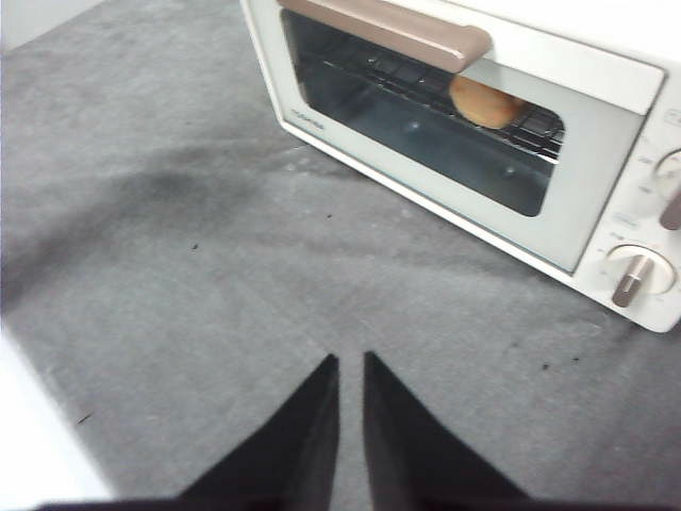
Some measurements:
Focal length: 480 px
- the spot at pixel (514, 328) distance from viewpoint: 353 mm
- d(the spot at pixel (504, 334), the spot at pixel (501, 16)): 214 mm
- the spot at pixel (504, 410) camera distance: 322 mm
